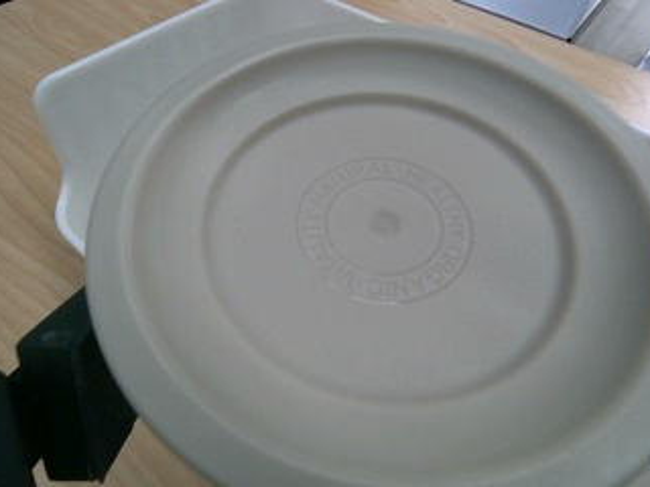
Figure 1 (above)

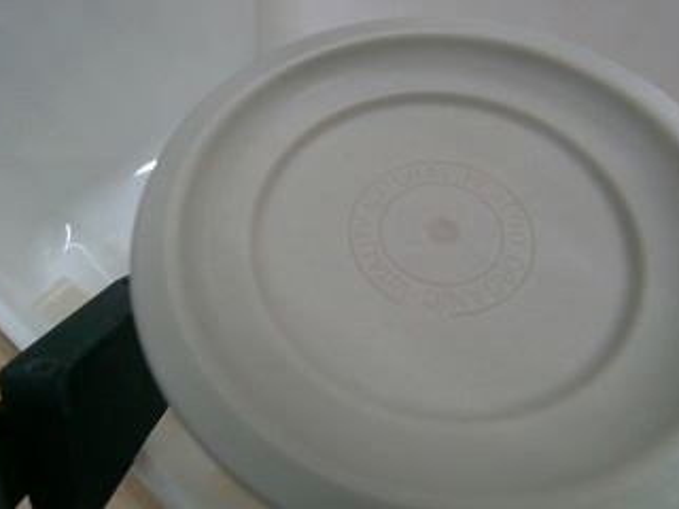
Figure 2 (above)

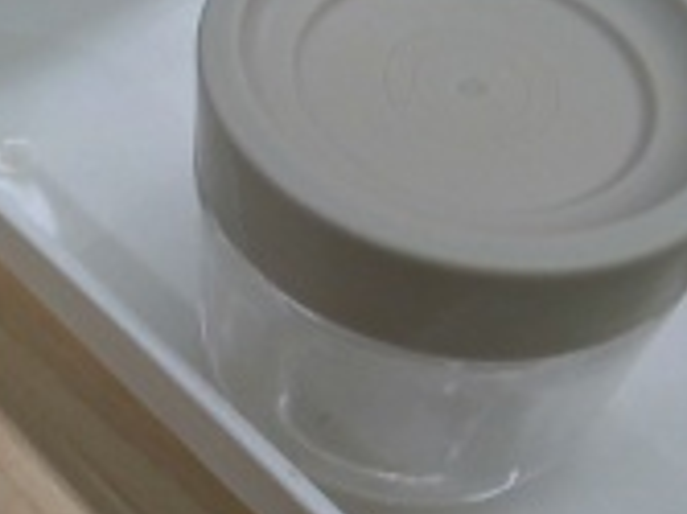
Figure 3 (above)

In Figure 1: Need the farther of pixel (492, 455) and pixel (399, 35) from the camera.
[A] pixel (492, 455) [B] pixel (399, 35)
B
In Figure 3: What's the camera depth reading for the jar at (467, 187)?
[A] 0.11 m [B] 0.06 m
A
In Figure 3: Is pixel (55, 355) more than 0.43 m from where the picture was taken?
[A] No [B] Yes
A
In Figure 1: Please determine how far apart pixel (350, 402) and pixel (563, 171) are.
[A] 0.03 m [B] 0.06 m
B
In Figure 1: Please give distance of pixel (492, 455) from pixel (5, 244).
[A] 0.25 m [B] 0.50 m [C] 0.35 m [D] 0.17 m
A
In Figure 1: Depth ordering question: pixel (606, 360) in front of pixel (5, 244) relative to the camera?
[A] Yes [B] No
A
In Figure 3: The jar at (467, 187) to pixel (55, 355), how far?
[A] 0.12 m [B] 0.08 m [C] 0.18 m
A
